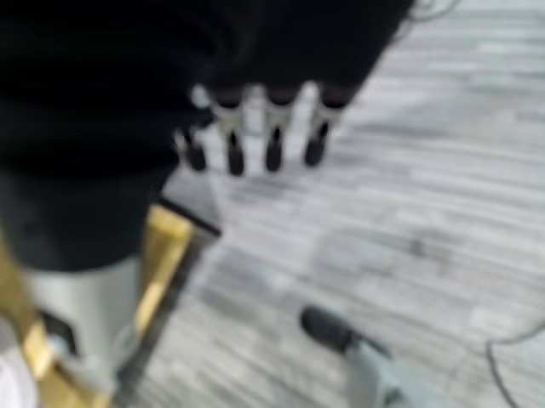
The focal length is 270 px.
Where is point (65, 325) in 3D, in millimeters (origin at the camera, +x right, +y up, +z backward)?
(-133, -74, -185)

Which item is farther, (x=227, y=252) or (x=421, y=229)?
(x=227, y=252)

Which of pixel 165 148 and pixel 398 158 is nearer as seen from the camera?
pixel 165 148

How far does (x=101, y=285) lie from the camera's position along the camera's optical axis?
0.388 ft

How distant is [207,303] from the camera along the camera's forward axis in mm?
711

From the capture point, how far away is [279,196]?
752 mm

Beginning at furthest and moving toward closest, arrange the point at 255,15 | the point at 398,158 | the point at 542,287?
the point at 398,158 → the point at 542,287 → the point at 255,15

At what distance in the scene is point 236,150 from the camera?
16.1 cm

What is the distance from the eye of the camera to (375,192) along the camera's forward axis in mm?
662

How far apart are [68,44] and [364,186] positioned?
0.693 metres

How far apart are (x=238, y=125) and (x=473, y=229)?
63.1 centimetres

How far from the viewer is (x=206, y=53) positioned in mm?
68

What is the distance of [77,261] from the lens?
10.3 centimetres

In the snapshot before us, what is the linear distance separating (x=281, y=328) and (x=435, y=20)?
969 mm

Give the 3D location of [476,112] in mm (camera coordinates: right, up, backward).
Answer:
(522, 252, -648)

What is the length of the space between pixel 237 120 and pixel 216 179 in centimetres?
74.0

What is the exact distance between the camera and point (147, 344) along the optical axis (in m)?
0.729

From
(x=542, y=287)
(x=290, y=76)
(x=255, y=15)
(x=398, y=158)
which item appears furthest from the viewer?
(x=398, y=158)

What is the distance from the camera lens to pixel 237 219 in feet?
2.546

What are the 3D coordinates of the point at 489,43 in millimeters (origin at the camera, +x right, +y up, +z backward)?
(604, 457, -699)

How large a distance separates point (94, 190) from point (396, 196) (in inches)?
26.64
